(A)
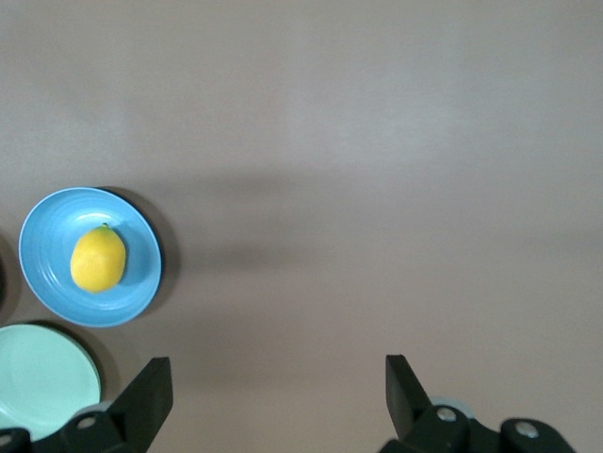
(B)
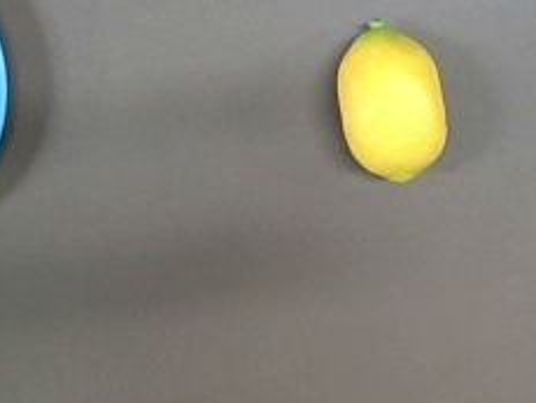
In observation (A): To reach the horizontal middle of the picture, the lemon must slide right.
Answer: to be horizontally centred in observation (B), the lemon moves left.
